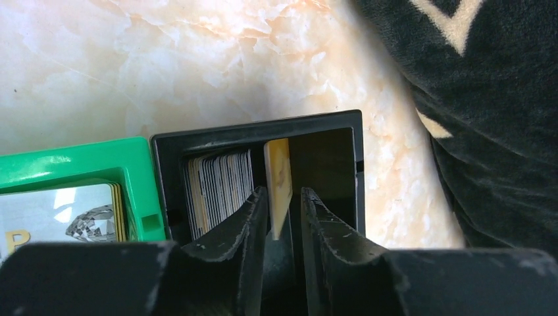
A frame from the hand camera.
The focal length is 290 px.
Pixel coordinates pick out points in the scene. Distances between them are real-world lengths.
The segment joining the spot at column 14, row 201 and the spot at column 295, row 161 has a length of 161 millimetres.
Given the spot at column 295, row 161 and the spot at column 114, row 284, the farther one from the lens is the spot at column 295, row 161.
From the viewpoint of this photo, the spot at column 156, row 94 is 182 millimetres away.
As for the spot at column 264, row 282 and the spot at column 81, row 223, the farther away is the spot at column 264, row 282.
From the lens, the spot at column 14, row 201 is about 131 millimetres away.
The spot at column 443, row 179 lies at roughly 368 millimetres from the camera.
